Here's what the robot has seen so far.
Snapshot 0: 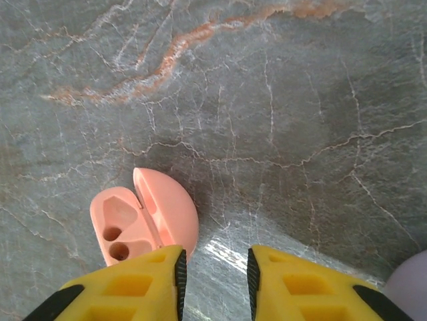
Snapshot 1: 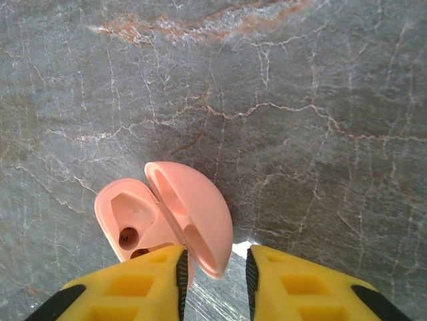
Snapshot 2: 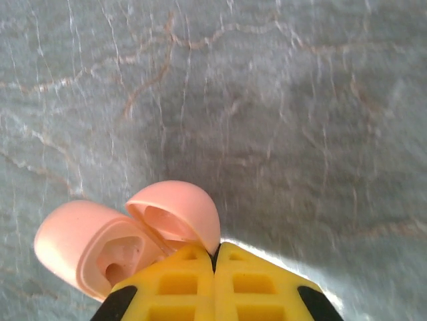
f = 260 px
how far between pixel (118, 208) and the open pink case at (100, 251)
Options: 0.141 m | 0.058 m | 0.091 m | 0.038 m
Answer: 0.058 m
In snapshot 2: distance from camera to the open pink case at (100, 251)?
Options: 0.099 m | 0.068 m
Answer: 0.068 m
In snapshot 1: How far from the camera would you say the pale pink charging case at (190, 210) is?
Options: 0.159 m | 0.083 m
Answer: 0.083 m
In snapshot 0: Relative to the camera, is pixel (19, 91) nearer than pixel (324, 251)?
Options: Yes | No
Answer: No
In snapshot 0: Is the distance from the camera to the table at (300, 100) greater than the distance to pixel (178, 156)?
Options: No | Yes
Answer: No
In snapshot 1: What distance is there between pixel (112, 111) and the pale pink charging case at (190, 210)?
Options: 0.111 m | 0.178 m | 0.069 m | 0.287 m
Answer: 0.069 m
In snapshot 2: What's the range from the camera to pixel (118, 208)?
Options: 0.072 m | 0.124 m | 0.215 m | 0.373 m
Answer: 0.124 m
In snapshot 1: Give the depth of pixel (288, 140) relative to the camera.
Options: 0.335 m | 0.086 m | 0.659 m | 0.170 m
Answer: 0.086 m
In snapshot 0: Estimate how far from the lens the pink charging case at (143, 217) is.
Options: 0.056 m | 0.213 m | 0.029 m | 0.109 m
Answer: 0.109 m
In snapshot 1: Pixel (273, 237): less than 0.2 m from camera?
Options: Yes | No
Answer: Yes
